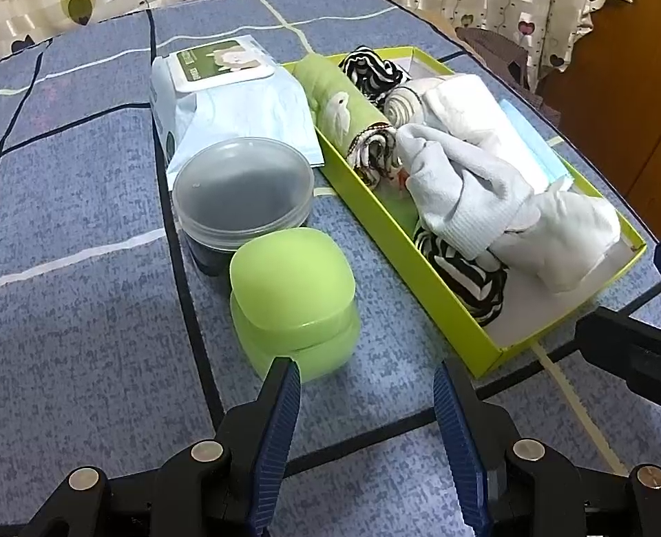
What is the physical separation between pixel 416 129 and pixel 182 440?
20.1cm

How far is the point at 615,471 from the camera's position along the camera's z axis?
6.56 inches

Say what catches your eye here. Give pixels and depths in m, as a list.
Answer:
- green lidded jar (294, 300): 0.160 m
- lime-green box (438, 286): 0.203 m
- rolled green towel (342, 107): 0.252 m

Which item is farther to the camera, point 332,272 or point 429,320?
point 429,320

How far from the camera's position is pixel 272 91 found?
0.795 feet

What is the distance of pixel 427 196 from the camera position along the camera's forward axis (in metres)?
0.21

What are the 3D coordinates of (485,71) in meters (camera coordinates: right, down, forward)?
(0.160, -0.207, 0.389)

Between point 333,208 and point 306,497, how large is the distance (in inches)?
6.79

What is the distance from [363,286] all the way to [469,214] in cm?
7.2

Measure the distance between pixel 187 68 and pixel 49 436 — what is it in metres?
0.24

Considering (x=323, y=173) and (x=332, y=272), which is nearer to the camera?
(x=332, y=272)

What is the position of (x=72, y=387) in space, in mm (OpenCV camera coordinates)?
(-138, 63, 188)

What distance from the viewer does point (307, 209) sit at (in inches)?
7.81

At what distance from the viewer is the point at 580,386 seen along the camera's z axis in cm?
19.9

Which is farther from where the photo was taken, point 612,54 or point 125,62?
point 612,54

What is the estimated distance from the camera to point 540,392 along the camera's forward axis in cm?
19.7

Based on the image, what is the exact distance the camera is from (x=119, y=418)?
182 mm

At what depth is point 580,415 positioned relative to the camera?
0.620ft
